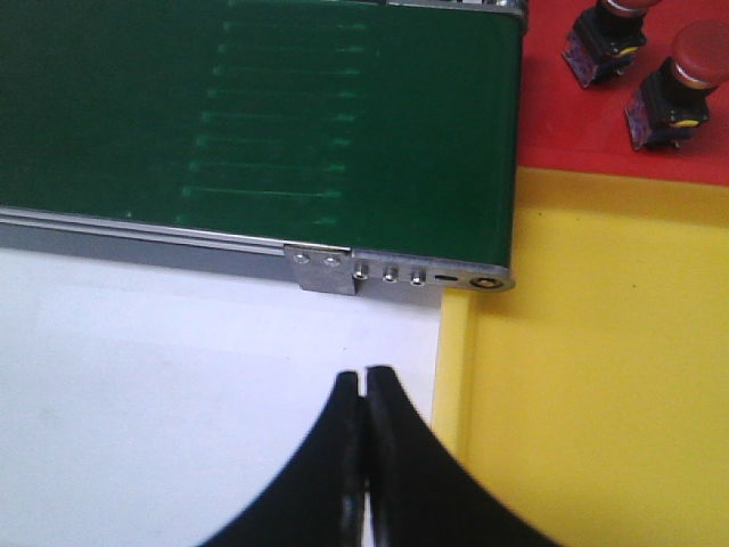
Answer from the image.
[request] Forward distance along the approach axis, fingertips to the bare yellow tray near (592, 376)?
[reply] 6.8 in.
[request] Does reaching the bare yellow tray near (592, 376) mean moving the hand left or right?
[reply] Right.
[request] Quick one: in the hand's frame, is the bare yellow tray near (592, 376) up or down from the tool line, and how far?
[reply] 3.9 in down.
